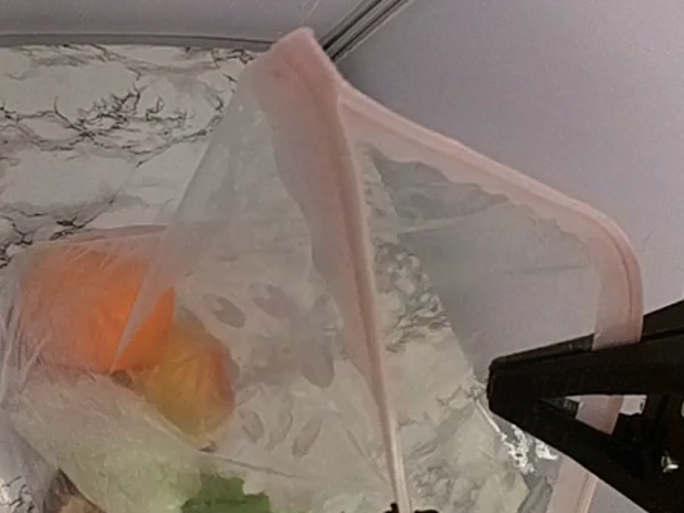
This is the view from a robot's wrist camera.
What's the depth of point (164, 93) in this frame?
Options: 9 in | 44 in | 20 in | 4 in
20 in
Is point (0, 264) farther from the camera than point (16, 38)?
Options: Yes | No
No
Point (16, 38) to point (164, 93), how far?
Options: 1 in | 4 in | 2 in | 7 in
7 in
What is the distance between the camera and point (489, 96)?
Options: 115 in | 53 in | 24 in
24 in
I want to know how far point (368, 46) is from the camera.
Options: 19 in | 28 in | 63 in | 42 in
28 in
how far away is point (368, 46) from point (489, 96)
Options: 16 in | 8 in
8 in
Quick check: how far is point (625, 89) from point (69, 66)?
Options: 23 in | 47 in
23 in
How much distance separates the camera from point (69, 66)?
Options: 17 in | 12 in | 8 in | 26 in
17 in
